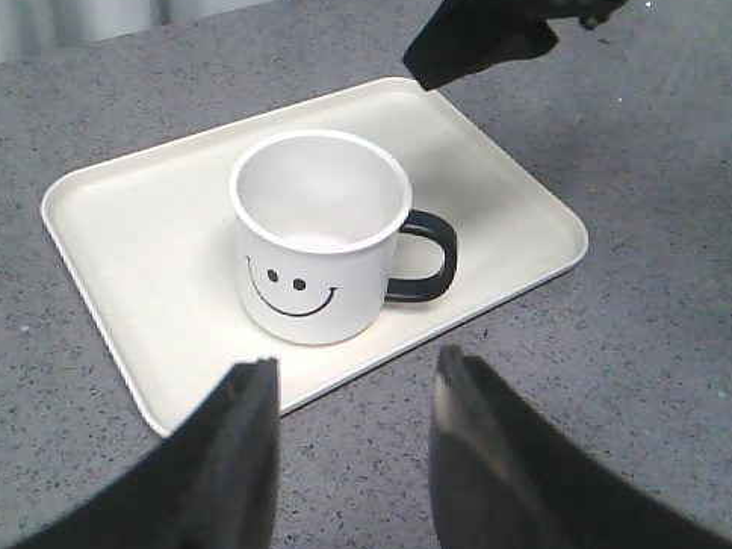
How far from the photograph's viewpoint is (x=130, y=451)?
0.371m

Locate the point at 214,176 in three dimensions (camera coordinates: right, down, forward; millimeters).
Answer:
(-104, -67, 502)

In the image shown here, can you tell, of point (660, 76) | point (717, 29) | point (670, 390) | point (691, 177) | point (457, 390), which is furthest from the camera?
point (717, 29)

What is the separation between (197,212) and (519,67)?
32.2 centimetres

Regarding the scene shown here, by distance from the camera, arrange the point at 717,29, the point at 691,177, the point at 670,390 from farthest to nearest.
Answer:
the point at 717,29
the point at 691,177
the point at 670,390

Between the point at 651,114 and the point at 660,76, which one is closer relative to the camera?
the point at 651,114

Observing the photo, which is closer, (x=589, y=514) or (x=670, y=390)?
(x=589, y=514)

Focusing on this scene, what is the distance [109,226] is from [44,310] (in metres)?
0.070

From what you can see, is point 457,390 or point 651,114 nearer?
point 457,390

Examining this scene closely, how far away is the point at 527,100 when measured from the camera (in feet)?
1.989

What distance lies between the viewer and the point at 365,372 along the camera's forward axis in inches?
16.06

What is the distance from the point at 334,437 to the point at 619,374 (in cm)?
17.0

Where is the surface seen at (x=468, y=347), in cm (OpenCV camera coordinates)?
(5.9, 4.2, 43.5)

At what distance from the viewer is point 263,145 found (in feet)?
1.300

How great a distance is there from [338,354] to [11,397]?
0.556 feet

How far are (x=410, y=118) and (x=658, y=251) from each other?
20.4 centimetres

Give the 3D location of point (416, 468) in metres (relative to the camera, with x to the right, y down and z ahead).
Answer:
(0.026, 0.098, 0.382)

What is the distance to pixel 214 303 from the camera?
432mm

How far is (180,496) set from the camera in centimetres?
7.7

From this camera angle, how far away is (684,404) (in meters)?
0.426

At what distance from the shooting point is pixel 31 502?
349 mm

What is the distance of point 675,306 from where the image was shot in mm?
474

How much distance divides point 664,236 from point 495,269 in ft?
0.433
